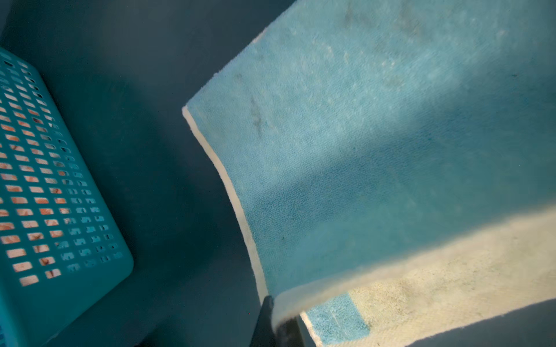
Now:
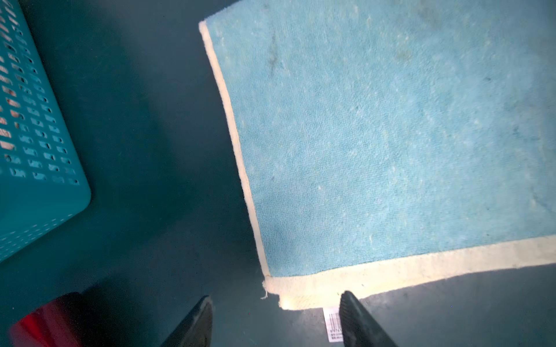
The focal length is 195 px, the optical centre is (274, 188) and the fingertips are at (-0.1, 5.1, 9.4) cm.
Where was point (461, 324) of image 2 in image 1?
out of view
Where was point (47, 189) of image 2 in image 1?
[96, 272]
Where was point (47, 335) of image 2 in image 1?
out of view
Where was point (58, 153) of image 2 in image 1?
[101, 232]
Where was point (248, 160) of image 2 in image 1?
[254, 226]
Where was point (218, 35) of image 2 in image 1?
[200, 115]
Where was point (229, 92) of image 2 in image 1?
[223, 162]
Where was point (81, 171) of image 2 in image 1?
[122, 241]
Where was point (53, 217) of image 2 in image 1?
[103, 290]
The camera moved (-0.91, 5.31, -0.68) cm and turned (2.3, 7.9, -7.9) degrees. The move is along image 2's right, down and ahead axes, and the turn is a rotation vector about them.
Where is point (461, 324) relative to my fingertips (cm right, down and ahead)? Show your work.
Same point in image 1: out of view, so can't triangulate
Depth by eye: about 14.4 cm
Right of the camera: about 14.0 cm
Down from the camera: about 9.4 cm
From the fingertips = (right, down, depth) - fingertips = (14.0, 9.4, 14.4) - (-0.1, 5.1, 9.4) = (14.1, 4.3, 5.0) cm
Between the fingers? no
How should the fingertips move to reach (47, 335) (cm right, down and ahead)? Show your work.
Same point in image 1: out of view, so can't triangulate
Depth by eye: about 16.3 cm
Right of the camera: about -19.3 cm
Down from the camera: about 11.6 cm
From the fingertips = (right, down, depth) - fingertips = (-19.3, 11.6, 16.3) - (-0.1, 5.1, 9.4) = (-19.2, 6.5, 6.9) cm
Between the fingers? no
